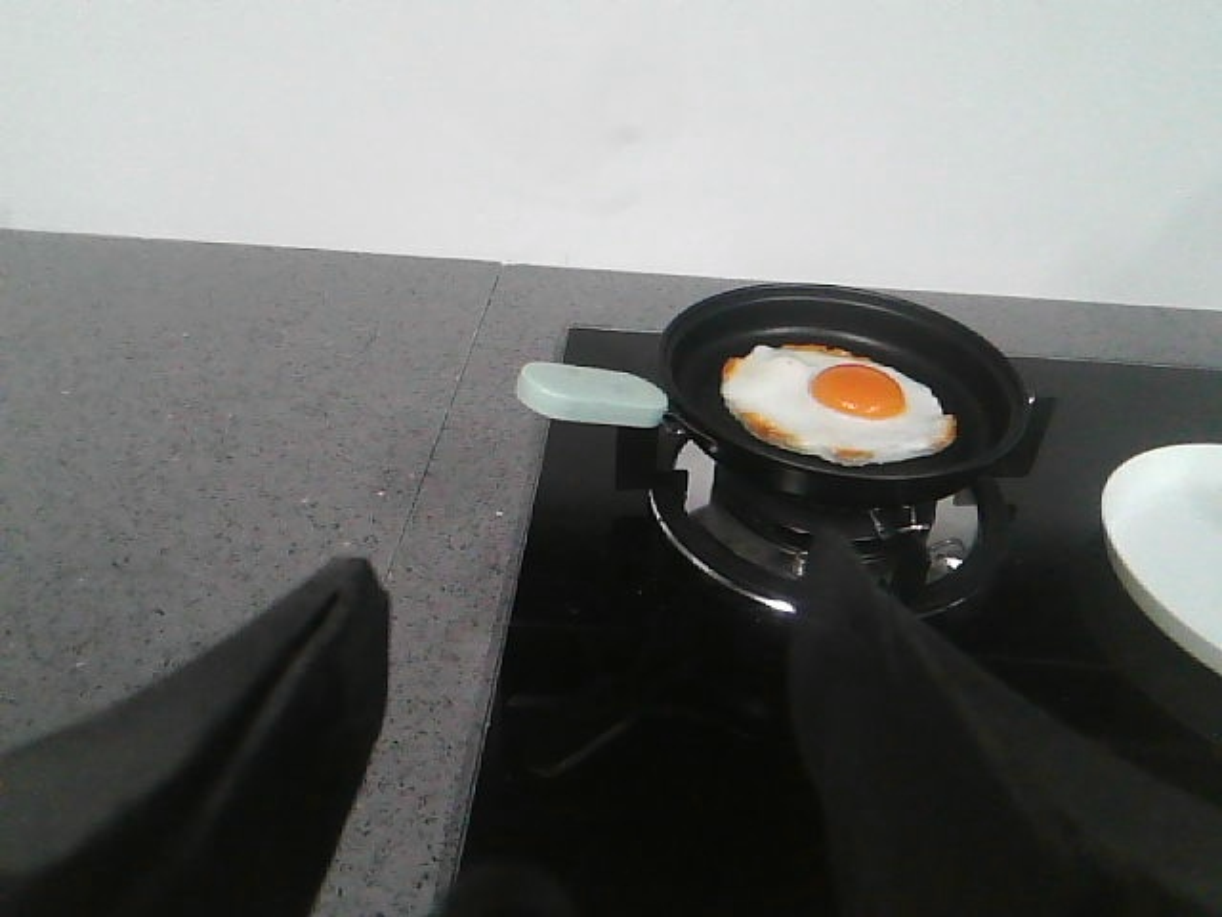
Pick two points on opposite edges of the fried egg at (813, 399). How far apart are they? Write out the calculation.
Real size ≈ 10.8 cm
Opposite edges: (722, 373), (953, 439)
Size in pixels = √((953 − 722)² + (439 − 373)²) = 240 px
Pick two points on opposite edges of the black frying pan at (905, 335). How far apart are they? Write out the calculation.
Real size ≈ 15.6 cm
Opposite edges: (662, 372), (1027, 420)
Size in pixels = √((1027 − 662)² + (420 − 372)²) = 368 px
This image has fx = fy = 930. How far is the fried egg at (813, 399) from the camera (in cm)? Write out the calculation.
Distance from the camera = focal length × real size ÷ size in pixels = 930 × 10.8 ÷ 240 = 41.9 cm
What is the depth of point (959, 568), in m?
0.43
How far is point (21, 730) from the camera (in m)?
0.36
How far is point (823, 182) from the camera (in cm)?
66.6
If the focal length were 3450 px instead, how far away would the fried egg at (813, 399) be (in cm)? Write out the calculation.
Distance from the camera = focal length × real size ÷ size in pixels = 3450 × 10.8 ÷ 240 = 155.2 cm
